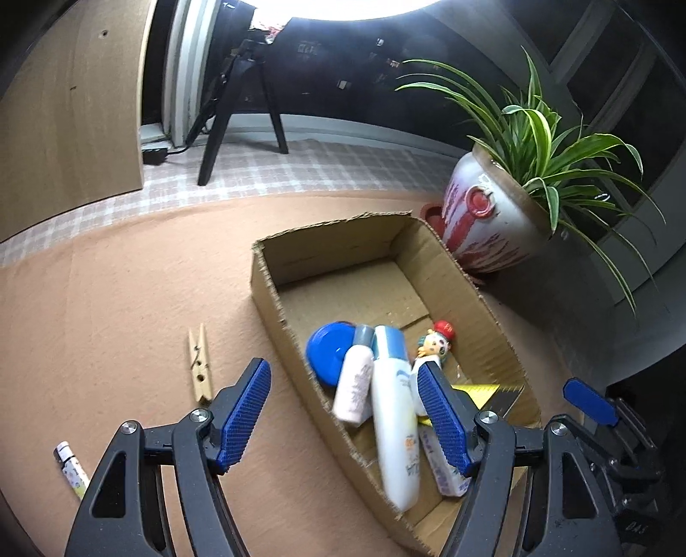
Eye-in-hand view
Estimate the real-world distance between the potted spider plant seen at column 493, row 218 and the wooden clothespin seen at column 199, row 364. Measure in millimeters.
297 millimeters

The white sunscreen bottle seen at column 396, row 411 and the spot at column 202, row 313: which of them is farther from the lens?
the spot at column 202, row 313

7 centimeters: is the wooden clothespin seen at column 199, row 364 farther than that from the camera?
yes

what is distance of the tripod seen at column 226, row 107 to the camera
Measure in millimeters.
215 millimeters

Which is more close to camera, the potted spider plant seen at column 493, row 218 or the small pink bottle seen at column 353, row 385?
the small pink bottle

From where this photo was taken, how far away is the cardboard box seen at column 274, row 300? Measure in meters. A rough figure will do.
0.15 meters

